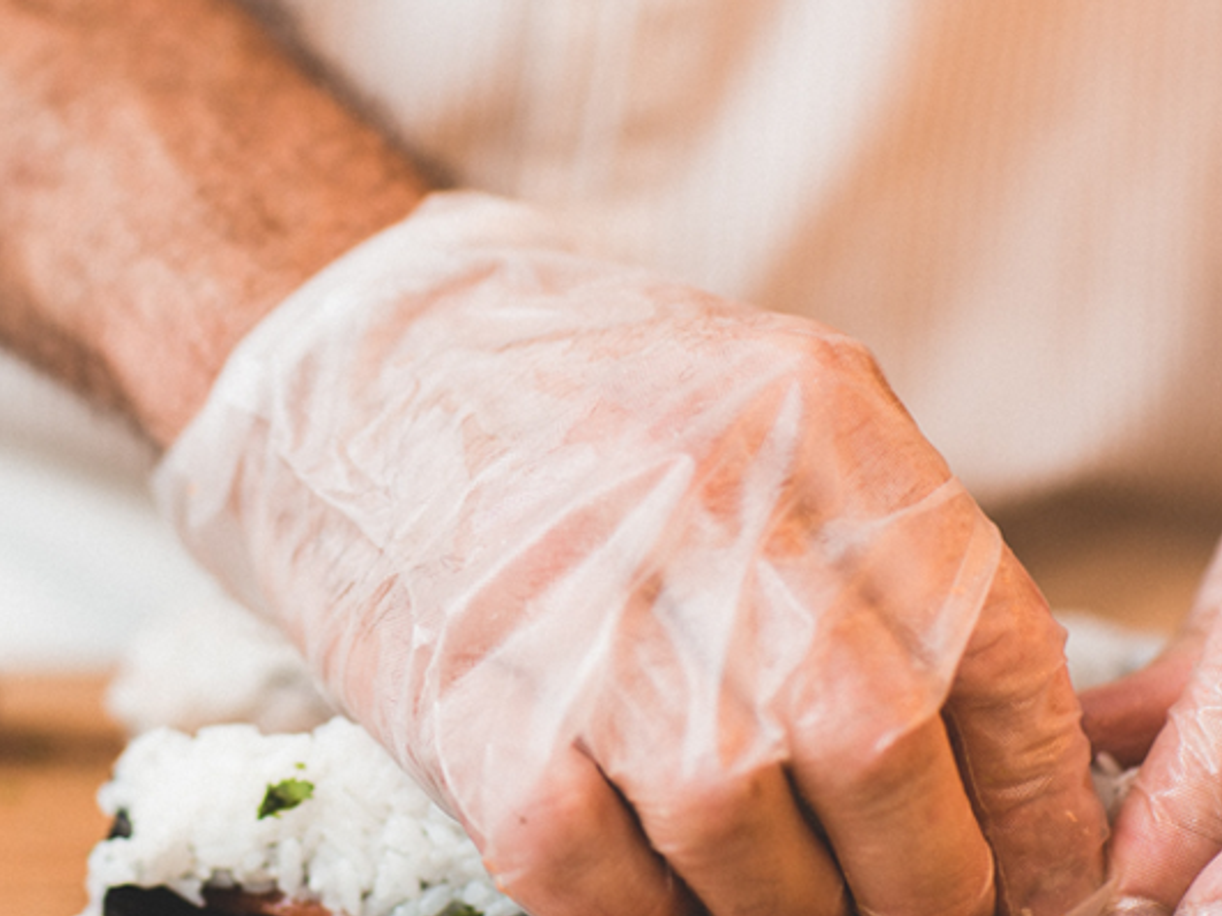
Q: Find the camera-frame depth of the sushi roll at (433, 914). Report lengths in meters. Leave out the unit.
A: 0.361
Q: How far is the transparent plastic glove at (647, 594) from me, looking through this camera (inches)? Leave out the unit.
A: 12.6
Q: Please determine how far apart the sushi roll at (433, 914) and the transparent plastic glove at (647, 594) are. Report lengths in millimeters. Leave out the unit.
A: 73
